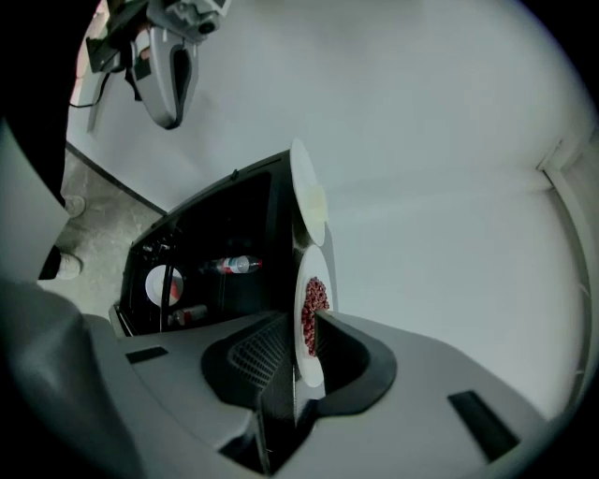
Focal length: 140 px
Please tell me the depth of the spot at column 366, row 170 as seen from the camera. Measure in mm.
514 mm

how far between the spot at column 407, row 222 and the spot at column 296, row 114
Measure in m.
0.530 m

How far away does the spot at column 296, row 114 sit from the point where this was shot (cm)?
34.5 cm

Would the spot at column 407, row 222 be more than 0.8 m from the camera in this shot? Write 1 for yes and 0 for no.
0

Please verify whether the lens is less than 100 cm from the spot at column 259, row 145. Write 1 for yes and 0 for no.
1

